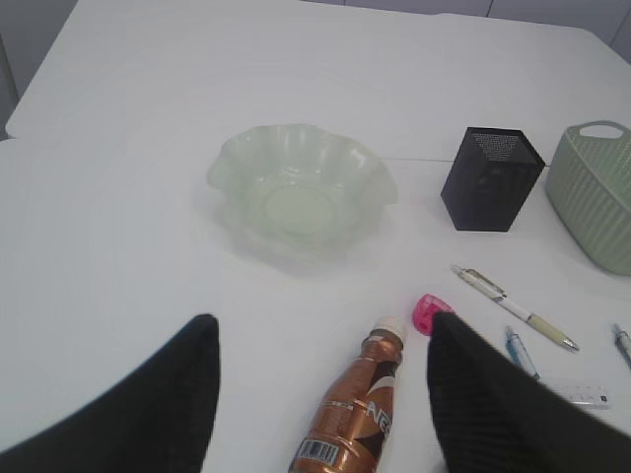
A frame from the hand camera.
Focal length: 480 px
Sideways distance, fingertips to the bottle at pixel x=355, y=410?
(A) 2.6 cm right
(B) 2.6 cm left
=> (A)
Quick one: depth of the bottle at pixel x=355, y=410?
(A) 36.0 cm
(B) 23.7 cm
(C) 83.5 cm
(D) 54.8 cm
=> (A)
